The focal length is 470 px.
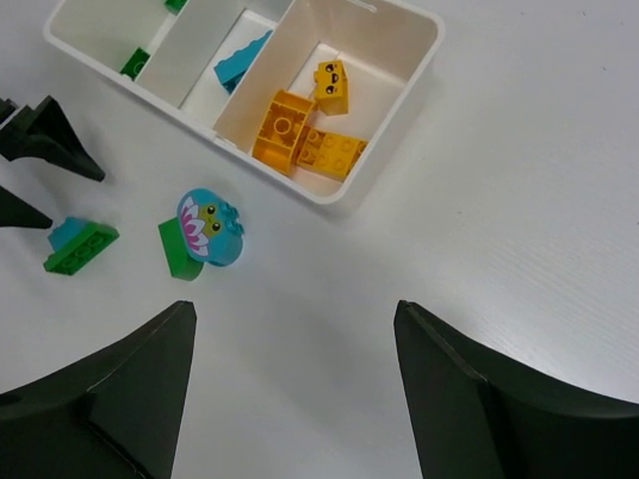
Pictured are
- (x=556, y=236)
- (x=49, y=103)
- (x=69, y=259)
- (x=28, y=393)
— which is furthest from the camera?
(x=69, y=259)

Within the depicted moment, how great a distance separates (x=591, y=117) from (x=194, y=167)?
1.070 feet

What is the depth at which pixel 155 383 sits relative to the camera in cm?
10.5

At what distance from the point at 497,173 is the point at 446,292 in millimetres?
100

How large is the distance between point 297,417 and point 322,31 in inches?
12.49

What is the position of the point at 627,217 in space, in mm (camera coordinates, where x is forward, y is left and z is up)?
(336, -217, 16)

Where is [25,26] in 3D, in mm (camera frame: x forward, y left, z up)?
(516, 333, 241)

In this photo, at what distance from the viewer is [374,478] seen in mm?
341

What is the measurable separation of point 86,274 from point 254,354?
0.610ft

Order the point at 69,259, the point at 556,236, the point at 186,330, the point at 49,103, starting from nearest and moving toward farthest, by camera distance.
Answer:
1. the point at 186,330
2. the point at 556,236
3. the point at 49,103
4. the point at 69,259

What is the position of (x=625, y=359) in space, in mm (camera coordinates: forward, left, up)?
(319, -206, -81)

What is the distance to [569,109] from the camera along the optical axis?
0.359 m

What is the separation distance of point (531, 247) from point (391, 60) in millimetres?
179

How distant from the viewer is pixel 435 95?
0.386 meters

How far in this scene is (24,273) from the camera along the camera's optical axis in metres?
0.451

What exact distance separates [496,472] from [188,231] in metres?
0.337

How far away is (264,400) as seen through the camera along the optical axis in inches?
14.59

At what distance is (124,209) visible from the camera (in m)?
0.437

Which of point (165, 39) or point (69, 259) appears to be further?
point (69, 259)

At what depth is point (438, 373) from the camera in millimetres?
106

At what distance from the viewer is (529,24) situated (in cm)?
37.9

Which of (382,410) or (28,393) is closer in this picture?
(28,393)

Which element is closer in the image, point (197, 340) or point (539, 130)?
point (539, 130)
